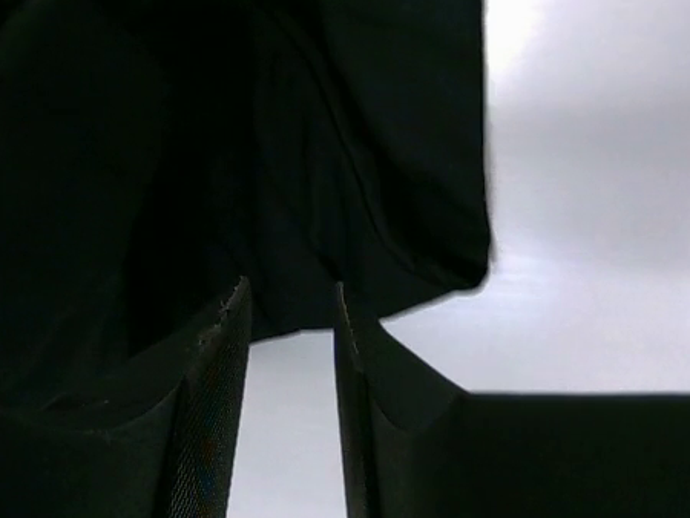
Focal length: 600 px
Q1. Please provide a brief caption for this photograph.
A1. Gripper above dark cloth on pale surface

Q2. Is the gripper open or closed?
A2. The gripper is open.

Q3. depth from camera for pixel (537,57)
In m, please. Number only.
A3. 0.226

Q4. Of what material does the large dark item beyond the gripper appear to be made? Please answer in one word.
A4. Fabric

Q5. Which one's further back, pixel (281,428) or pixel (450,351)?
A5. pixel (281,428)

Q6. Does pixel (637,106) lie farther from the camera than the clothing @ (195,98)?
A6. No

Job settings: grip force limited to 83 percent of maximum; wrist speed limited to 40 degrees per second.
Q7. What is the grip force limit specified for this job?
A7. The grip force is limited to 83 percent of maximum.

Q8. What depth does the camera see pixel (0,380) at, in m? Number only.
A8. 0.203

